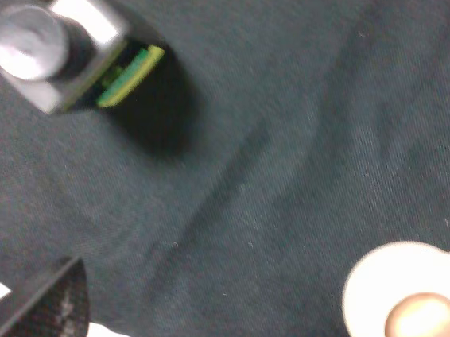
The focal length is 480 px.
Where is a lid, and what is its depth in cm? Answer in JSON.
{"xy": [34, 39], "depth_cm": 20.7}
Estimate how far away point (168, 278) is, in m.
0.358
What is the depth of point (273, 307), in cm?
36.0
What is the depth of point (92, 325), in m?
0.367
